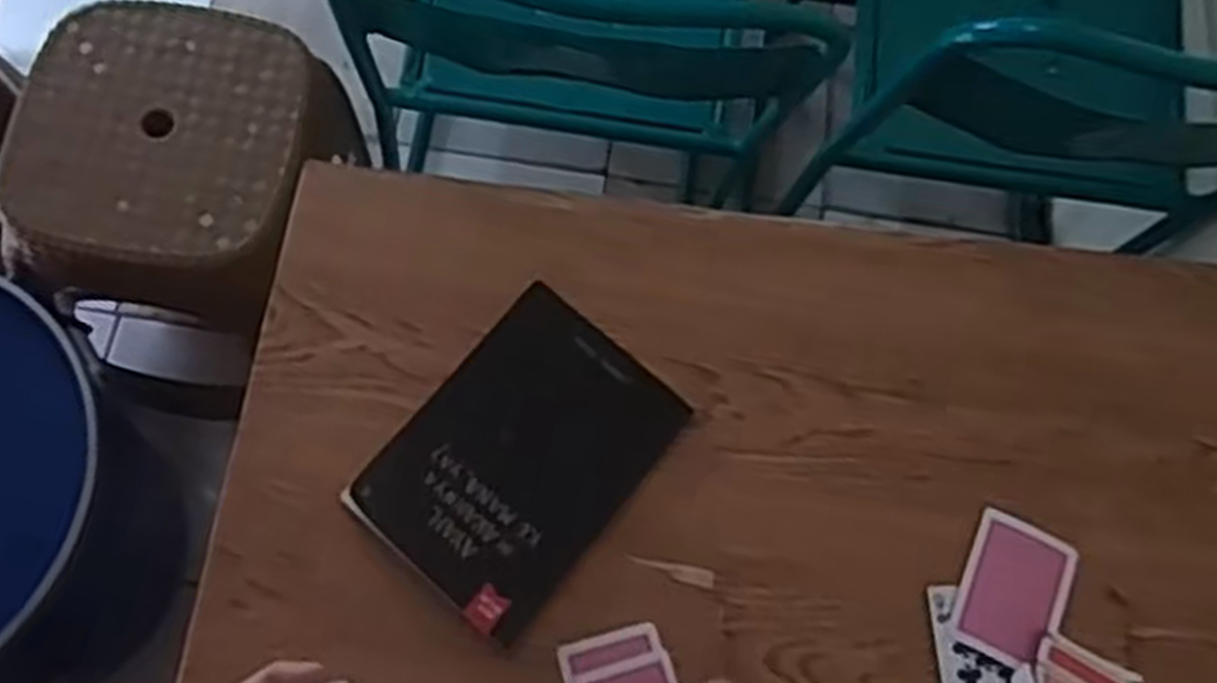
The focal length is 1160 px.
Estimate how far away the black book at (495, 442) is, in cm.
72.8
